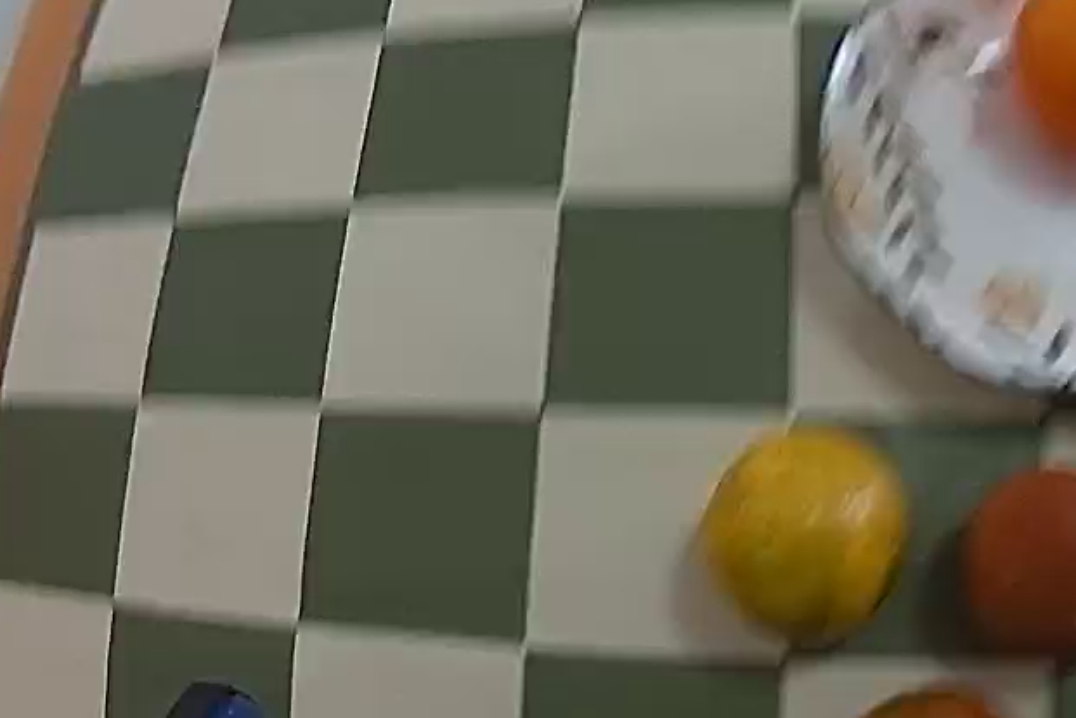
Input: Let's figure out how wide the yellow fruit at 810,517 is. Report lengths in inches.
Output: 2.1 inches
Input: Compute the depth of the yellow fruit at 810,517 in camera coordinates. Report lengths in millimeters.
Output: 271 millimeters
